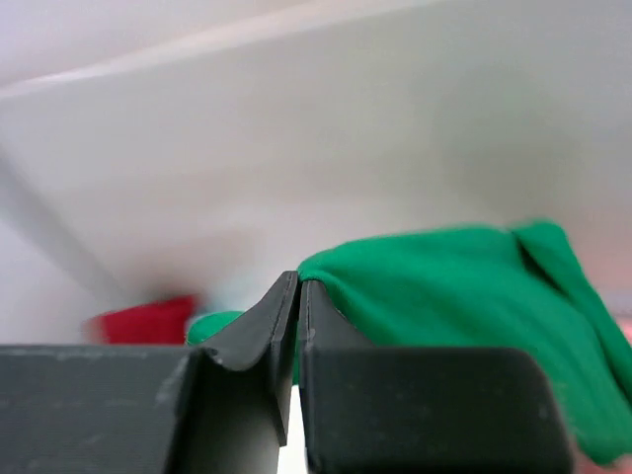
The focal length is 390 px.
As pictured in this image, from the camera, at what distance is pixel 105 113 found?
0.507 meters

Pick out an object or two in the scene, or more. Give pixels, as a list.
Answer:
- green t-shirt (444, 286)

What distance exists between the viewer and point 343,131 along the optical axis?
450 millimetres

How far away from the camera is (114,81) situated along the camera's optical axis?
471 mm

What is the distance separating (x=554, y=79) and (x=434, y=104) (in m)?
0.110

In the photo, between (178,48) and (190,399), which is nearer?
(190,399)

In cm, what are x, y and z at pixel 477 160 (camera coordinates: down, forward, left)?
(-9.4, 44.0, -18.4)

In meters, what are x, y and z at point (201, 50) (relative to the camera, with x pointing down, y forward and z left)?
(-0.212, 0.423, 0.126)

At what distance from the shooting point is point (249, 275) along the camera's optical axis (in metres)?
0.695

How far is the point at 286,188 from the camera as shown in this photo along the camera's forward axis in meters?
0.530

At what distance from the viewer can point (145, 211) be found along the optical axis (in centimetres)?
63.1

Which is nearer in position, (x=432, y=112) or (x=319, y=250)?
(x=432, y=112)

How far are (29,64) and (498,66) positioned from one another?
57.5 cm

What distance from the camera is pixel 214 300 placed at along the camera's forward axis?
78.3cm

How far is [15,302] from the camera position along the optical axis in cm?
76.3

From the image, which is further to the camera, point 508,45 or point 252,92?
point 252,92

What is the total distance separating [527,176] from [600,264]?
184mm

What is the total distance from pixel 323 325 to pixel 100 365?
66 mm
